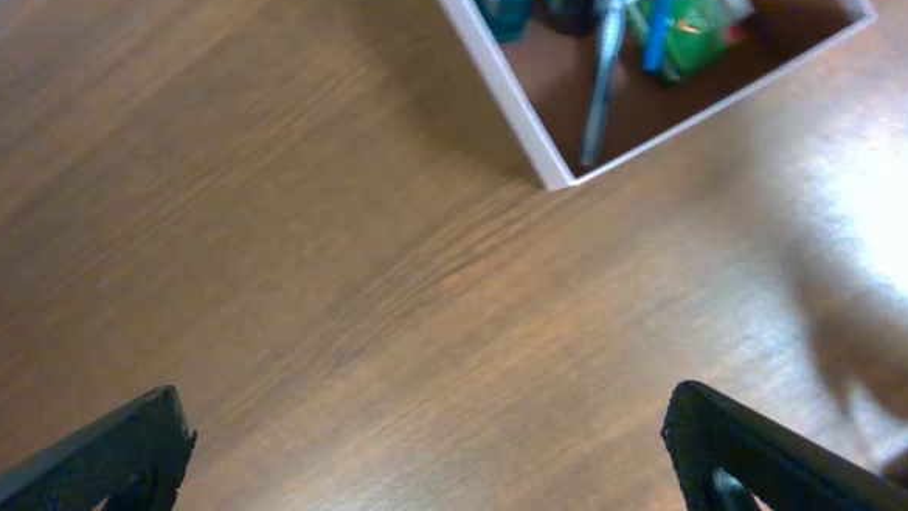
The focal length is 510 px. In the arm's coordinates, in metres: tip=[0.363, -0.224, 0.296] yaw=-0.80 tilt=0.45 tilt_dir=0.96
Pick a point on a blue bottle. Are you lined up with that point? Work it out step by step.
Blue bottle: at (509, 11)
Spot straight below the gripper: (466, 270)
Error right in the picture ≈ 0.027 m
Error up in the picture ≈ 0.176 m
Picture right, in the arm's axes = (cos(yaw), sin(yaw)) = (cos(-0.80), sin(-0.80)) = (0.697, -0.717)
Picture up, in the arm's axes = (-sin(yaw), cos(yaw)) = (0.717, 0.697)
Move = error right * picture right + error up * picture up = 0.027 * (0.697, -0.717) + 0.176 * (0.717, 0.697) = (0.145, 0.103) m
Target = tip + move = (0.363, -0.224) + (0.145, 0.103) = (0.508, -0.121) m
Length of the move = sqrt(0.145^2 + 0.103^2) = 0.178 m
Lined up (within 0.02 m)? 0.178 >= 0.02, so no
